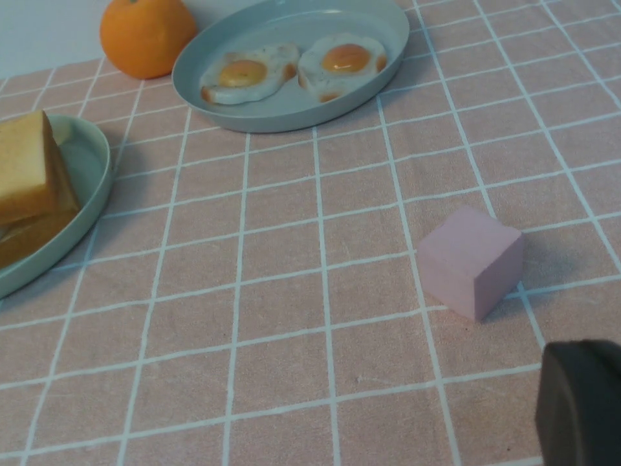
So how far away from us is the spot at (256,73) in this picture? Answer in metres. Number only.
0.475
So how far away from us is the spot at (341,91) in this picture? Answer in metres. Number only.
0.434
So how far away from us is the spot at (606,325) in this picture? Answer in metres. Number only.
0.257
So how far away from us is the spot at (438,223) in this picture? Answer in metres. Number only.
0.327
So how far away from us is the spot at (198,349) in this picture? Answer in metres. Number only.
0.303
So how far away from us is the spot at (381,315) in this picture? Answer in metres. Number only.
0.290
